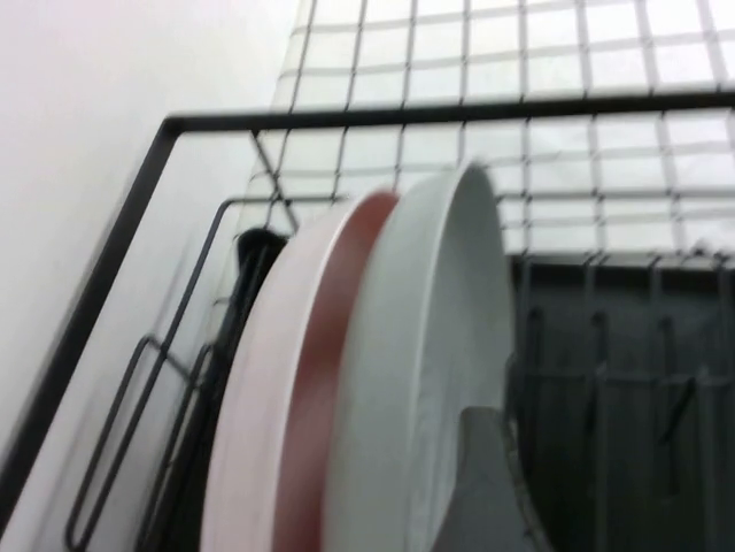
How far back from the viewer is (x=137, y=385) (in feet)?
0.981

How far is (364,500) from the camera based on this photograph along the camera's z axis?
130mm

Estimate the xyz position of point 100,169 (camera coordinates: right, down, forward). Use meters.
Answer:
(-0.106, -0.044, 0.276)

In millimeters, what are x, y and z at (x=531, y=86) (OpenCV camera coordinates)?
(108, -132, 474)

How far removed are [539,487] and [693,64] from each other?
0.305 metres

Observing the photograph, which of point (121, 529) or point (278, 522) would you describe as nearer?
point (278, 522)

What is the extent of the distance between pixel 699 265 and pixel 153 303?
0.934 ft

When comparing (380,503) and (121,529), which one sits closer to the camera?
(380,503)

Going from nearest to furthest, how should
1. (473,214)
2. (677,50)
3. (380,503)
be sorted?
(380,503)
(473,214)
(677,50)

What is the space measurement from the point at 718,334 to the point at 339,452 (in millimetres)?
278

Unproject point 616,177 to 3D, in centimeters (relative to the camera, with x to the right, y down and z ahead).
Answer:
(15.1, -6.5, 43.2)

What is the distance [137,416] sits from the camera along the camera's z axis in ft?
0.940

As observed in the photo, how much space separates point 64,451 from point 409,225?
6.91 inches

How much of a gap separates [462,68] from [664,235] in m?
0.188

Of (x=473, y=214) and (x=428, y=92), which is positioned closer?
(x=473, y=214)

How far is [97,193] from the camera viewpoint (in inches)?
10.77

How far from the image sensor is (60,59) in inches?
9.96

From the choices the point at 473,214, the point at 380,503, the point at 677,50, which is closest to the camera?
the point at 380,503

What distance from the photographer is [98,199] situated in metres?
0.274

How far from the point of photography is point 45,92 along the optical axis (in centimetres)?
24.5

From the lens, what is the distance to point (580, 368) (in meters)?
0.351

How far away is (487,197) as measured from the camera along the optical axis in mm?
226

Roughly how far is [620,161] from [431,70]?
0.149m
